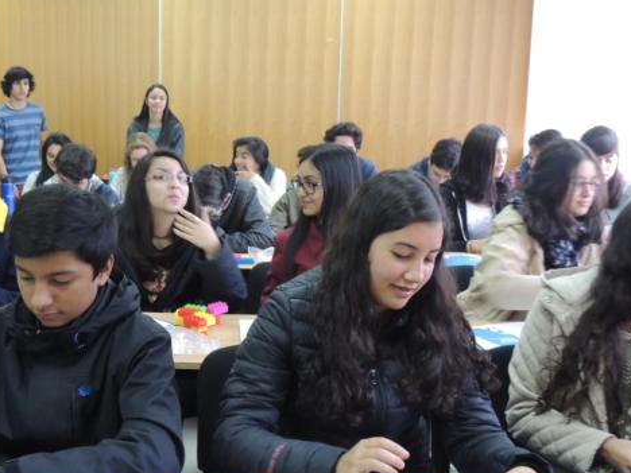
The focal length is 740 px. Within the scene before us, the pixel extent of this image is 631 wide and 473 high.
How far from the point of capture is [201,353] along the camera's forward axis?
8.02ft

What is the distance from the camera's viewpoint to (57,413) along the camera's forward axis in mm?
1569

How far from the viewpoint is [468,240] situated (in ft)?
15.4

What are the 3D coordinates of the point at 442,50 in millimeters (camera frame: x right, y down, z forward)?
(1271, -1883, 7729)

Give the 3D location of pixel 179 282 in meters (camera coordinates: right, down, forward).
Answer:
(-0.58, 0.20, 3.16)

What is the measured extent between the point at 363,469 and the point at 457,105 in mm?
6819

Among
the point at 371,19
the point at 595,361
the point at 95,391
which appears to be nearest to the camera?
the point at 95,391

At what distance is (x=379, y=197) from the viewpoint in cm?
173

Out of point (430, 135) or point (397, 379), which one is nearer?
point (397, 379)

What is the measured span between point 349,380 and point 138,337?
481 mm

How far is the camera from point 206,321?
2.74m

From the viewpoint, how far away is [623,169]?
5.23m

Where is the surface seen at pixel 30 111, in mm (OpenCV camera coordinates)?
(-2813, -1240, 7098)

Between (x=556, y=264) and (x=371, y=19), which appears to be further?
(x=371, y=19)

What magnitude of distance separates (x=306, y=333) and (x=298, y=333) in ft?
0.06

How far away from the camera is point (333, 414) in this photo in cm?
170

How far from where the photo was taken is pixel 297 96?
25.6ft

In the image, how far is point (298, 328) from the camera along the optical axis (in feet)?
5.71

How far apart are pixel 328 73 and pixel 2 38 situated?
352 centimetres

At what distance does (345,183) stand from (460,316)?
1375mm

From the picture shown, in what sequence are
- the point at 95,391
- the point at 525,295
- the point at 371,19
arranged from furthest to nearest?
the point at 371,19 → the point at 525,295 → the point at 95,391

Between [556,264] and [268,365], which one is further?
[556,264]

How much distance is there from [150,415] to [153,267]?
172cm
